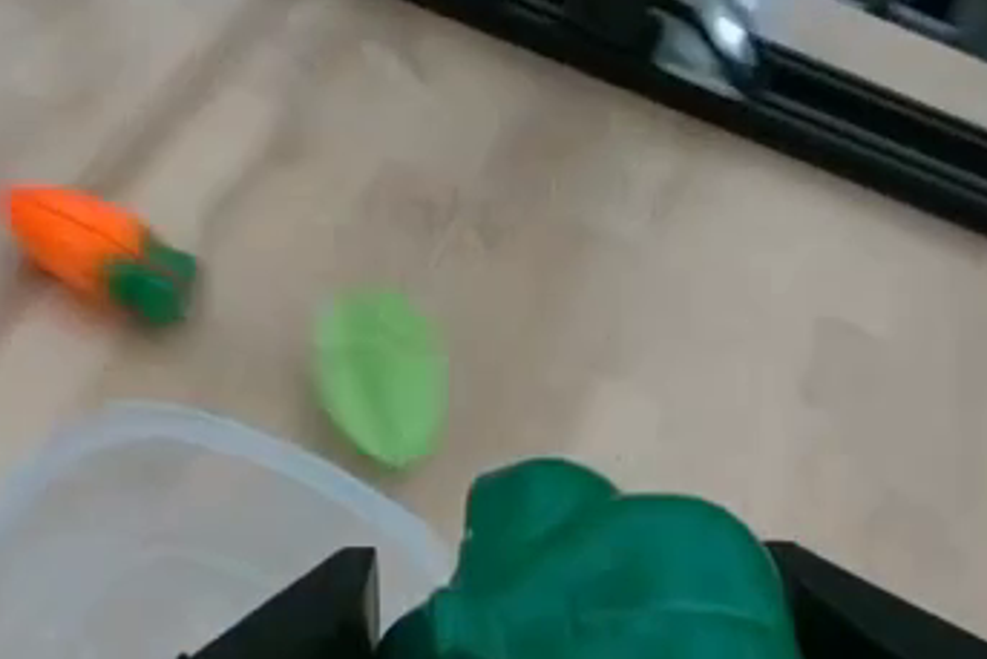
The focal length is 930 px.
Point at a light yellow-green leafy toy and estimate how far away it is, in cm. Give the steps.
Location: (378, 361)
Edge pixels: (317, 379), (444, 379)
Span in the image = 444 - 317 = 127 px
Real span: about 5.3 cm
Depth = focal length * real span / span in the image = 930 * 5.3 / 127 = 38.8 cm
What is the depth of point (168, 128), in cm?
49.0
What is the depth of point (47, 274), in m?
0.419
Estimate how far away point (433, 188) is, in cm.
51.2
